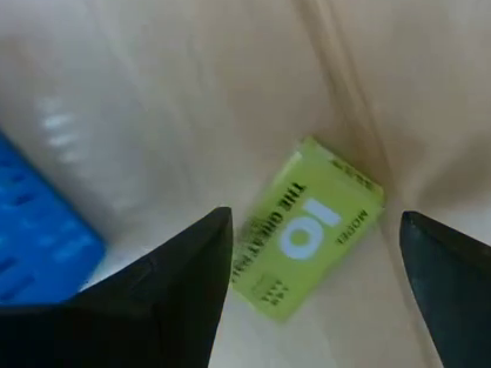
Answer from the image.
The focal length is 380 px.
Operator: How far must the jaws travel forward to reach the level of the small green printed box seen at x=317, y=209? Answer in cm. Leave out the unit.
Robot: 0.6
